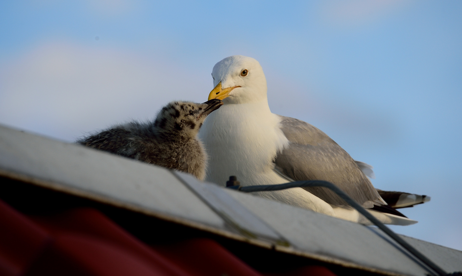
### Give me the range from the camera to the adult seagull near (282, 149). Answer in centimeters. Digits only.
97.9

